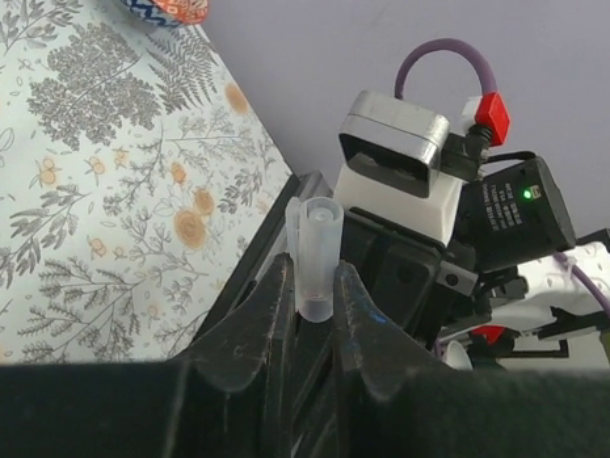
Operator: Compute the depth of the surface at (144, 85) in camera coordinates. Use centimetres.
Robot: 49.5 cm
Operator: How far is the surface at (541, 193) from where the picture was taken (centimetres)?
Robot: 27.3 cm
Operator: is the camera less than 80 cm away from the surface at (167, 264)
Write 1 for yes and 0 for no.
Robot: 1
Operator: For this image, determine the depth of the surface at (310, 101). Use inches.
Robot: 27.0 in
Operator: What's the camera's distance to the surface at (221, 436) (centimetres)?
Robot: 5.1 cm
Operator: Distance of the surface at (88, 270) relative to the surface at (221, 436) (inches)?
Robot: 14.2 in
